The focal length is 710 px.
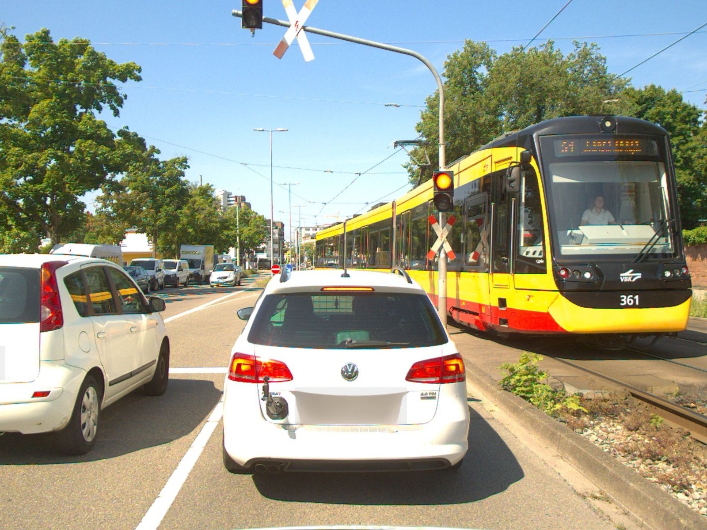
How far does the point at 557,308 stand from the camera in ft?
36.2

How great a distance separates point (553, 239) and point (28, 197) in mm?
27629

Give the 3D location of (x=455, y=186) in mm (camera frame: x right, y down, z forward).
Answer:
(2094, -1537, 14651)

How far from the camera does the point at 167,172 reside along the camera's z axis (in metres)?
56.0

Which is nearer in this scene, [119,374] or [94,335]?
[94,335]

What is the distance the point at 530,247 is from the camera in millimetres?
11449

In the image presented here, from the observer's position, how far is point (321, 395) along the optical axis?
4.44 m

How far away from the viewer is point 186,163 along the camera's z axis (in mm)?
55427

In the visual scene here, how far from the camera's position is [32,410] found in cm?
508

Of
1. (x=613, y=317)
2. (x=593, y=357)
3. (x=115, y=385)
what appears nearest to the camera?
(x=115, y=385)

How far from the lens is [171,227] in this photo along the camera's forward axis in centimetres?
5485

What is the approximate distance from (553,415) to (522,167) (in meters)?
5.27

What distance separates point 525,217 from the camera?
11.5m

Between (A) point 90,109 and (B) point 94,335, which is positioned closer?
(B) point 94,335

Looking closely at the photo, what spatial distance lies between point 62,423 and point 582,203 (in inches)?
349

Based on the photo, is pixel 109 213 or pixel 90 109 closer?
pixel 90 109

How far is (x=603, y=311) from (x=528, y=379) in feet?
12.6

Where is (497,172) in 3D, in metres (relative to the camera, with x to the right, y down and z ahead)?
(2.43, -1.48, 12.09)

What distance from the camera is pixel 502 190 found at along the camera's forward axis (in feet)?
36.2

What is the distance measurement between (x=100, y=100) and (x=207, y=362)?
1075 inches

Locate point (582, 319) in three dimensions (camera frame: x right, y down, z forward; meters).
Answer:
(3.52, 0.80, 11.08)

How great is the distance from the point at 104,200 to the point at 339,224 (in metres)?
18.3

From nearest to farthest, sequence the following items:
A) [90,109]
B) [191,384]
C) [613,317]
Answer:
[191,384] < [613,317] < [90,109]
